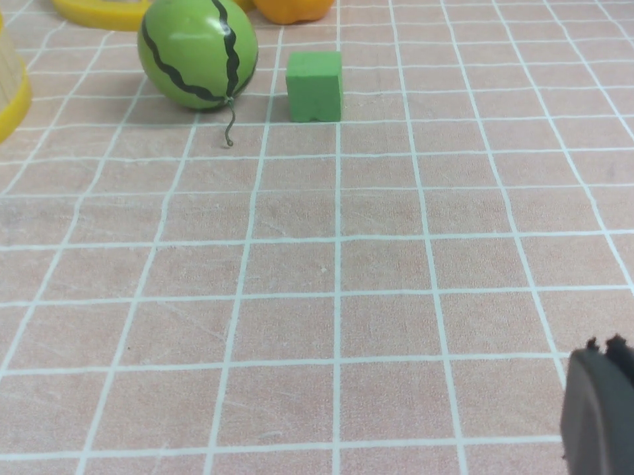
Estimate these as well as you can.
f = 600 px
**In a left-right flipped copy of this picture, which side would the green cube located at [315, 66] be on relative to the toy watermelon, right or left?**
left

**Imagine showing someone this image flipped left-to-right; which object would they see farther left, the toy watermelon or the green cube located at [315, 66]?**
the green cube

